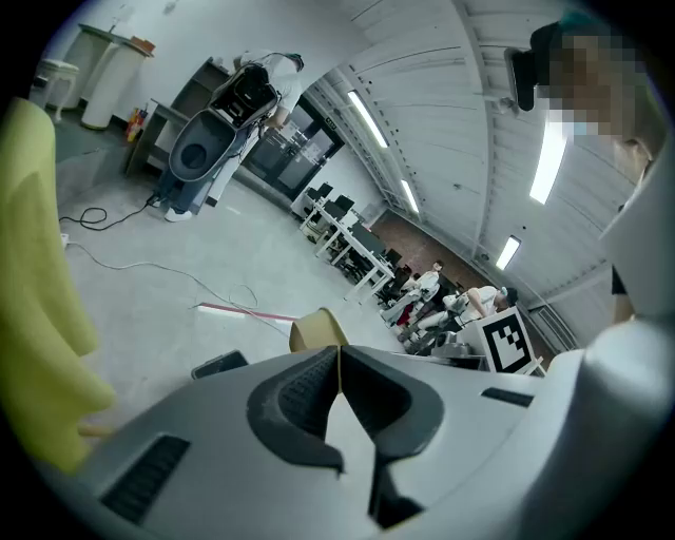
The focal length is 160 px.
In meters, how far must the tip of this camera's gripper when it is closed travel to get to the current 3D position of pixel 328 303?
1.825

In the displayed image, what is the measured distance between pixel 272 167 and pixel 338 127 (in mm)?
1887

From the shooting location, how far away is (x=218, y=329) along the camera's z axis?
2.318 ft

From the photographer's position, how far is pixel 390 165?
3435 millimetres

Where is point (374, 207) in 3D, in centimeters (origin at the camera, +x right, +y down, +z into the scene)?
(135.9, -213.2, 516.9)

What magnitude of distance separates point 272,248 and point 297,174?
3.062 m

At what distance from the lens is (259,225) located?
219.3cm

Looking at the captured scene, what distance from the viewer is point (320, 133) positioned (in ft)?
11.204

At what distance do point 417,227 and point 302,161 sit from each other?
12.581 ft

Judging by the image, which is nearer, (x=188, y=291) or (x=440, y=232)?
(x=188, y=291)

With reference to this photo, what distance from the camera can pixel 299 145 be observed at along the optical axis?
3422 millimetres

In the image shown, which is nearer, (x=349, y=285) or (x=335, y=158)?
(x=349, y=285)

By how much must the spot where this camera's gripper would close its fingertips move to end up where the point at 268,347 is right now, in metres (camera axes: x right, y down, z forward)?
(-0.411, 0.420, 0.751)

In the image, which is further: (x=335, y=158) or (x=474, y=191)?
(x=335, y=158)

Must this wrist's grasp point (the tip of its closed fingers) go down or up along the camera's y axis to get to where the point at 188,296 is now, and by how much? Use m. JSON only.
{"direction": "down", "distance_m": 0.100}

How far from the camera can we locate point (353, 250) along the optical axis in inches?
142.45

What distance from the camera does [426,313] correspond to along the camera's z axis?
143.14 inches

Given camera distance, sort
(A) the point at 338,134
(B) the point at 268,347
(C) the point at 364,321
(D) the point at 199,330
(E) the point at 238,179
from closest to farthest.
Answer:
(D) the point at 199,330, (B) the point at 268,347, (C) the point at 364,321, (E) the point at 238,179, (A) the point at 338,134

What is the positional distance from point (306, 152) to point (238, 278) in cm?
405.3

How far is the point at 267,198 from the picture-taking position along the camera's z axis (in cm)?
367.3

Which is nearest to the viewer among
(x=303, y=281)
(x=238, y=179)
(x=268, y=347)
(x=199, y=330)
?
(x=199, y=330)

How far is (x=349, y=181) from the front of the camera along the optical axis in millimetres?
4367

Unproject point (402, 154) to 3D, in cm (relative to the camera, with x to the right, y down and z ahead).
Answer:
(142.1, -243.9, 279.8)

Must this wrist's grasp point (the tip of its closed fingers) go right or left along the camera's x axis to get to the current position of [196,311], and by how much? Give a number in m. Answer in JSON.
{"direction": "left", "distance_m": 0.743}

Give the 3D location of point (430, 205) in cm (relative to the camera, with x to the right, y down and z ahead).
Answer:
(249.6, -167.9, 363.1)

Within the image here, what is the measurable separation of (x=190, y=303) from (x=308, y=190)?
4.181 meters

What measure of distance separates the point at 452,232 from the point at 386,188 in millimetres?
2414
